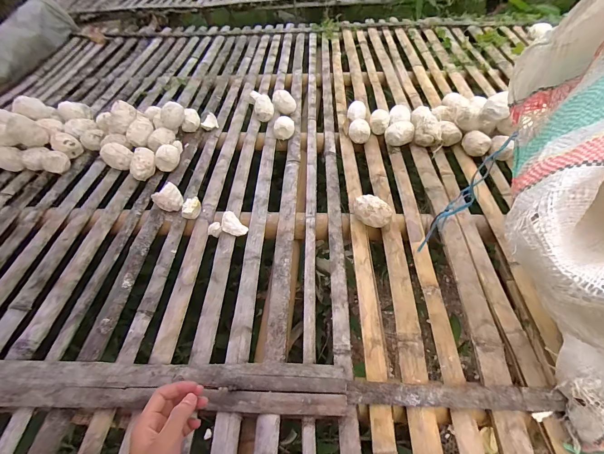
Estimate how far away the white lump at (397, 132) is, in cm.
91.7
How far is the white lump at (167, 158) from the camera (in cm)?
88.0
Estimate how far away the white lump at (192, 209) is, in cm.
75.9
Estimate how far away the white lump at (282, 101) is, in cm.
106.3
